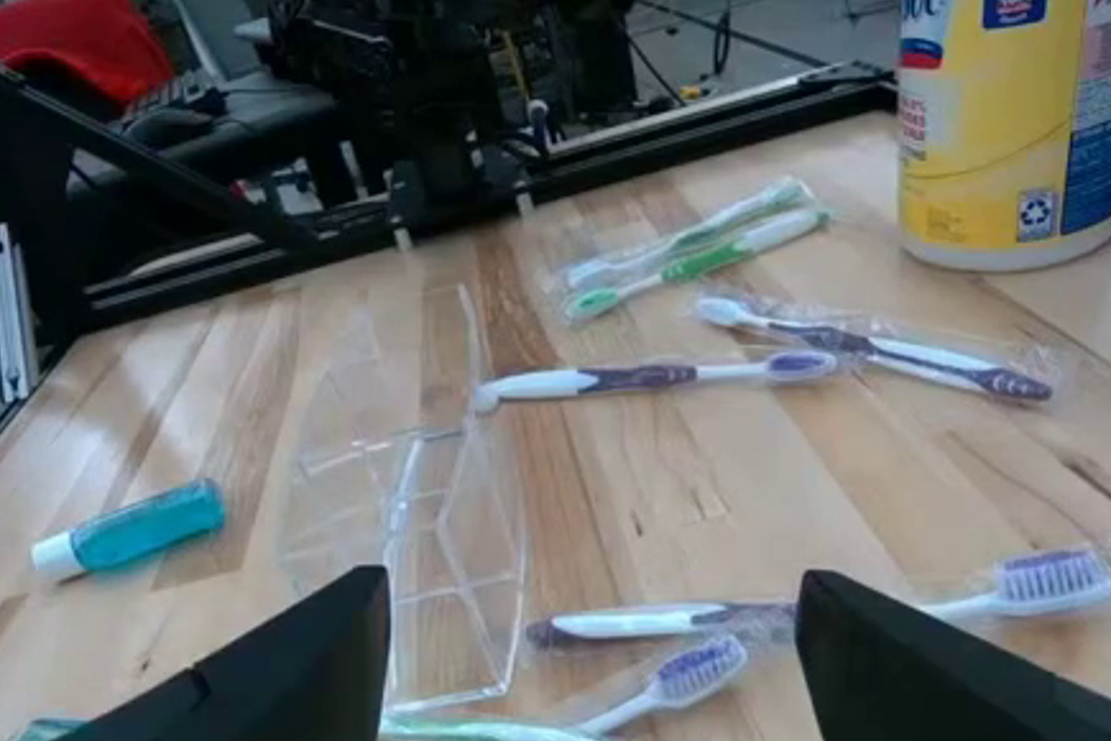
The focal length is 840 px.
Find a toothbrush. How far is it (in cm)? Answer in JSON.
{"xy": [956, 369], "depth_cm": 36.2}
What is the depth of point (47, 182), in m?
0.66
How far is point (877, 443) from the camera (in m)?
0.35
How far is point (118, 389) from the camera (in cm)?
60.7
